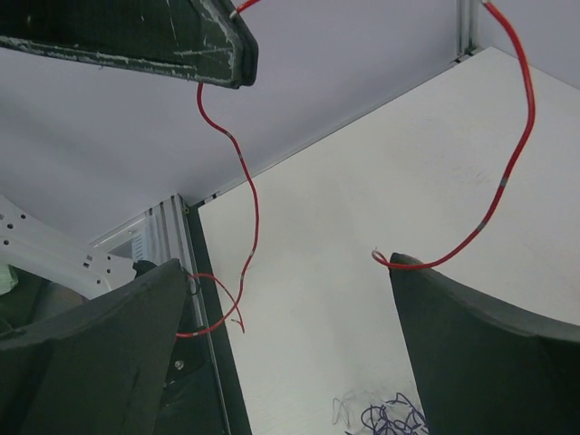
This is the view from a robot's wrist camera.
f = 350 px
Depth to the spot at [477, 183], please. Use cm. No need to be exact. 55 centimeters
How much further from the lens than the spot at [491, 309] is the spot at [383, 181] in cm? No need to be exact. 53 centimeters
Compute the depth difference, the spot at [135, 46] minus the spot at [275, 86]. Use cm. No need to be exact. -60 centimeters
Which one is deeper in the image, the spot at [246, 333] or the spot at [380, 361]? The spot at [246, 333]
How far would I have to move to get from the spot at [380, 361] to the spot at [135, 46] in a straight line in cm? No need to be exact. 45 centimeters
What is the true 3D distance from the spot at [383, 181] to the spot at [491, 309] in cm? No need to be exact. 55 centimeters
